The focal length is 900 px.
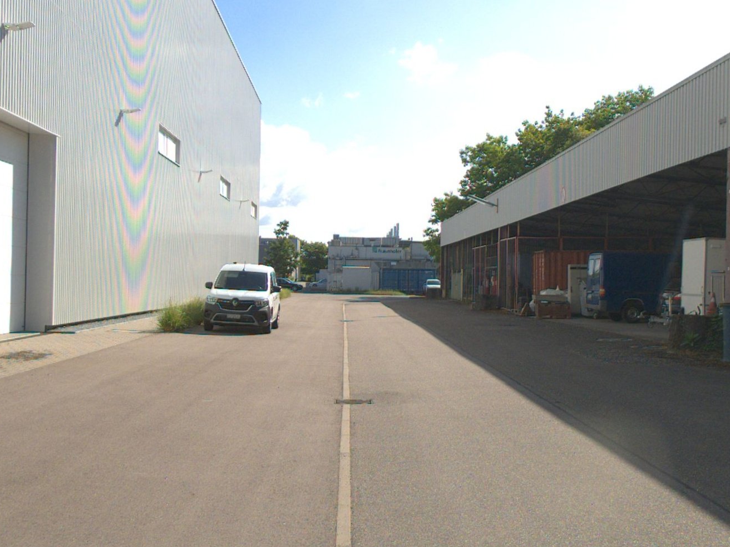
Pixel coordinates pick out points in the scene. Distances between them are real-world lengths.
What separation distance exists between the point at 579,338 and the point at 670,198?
793 inches

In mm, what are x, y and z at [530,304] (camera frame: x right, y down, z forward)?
(6708, 1191, 36522)

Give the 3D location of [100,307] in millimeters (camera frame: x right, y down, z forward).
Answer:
(-7337, 904, 24928)

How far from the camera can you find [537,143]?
7658 cm

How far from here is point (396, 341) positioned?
22.6m

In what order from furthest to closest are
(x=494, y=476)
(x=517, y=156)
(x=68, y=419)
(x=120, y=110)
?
(x=517, y=156), (x=120, y=110), (x=68, y=419), (x=494, y=476)

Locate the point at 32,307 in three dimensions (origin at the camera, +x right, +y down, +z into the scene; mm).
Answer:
(-7756, 745, 20890)

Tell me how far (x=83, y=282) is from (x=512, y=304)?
80.5 feet

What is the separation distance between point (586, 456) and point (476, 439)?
124 centimetres

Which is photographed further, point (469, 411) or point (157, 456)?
point (469, 411)

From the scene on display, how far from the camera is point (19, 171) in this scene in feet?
66.8

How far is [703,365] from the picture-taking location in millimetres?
15498

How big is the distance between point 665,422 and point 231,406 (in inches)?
197

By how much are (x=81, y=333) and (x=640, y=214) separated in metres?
35.6

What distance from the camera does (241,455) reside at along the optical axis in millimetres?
7879

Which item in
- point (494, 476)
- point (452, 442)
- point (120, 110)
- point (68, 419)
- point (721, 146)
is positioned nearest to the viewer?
point (494, 476)

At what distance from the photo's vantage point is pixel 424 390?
1283cm

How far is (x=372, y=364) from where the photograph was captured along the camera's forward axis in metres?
16.8

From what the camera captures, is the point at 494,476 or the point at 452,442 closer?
the point at 494,476

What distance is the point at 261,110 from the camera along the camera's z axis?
70.3m

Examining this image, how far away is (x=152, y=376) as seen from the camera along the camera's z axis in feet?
44.2

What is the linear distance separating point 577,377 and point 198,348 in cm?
845

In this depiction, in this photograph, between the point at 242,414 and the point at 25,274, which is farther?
the point at 25,274
